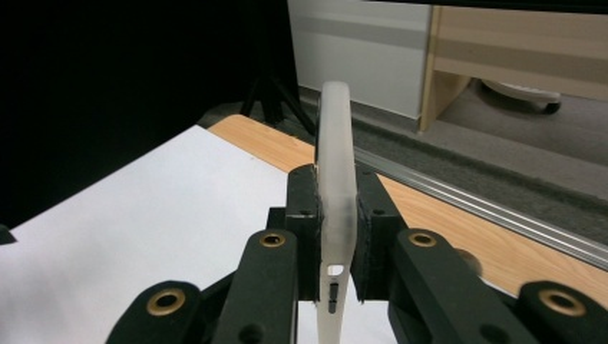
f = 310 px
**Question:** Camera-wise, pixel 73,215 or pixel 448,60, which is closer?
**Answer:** pixel 73,215

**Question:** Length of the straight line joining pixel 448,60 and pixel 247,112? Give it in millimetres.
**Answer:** 973

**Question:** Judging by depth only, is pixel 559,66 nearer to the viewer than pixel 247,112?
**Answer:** Yes.

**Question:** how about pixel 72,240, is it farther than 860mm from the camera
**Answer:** No.

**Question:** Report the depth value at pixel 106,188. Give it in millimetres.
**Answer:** 544

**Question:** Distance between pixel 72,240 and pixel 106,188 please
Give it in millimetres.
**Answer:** 110

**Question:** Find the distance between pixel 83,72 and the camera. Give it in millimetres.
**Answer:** 970

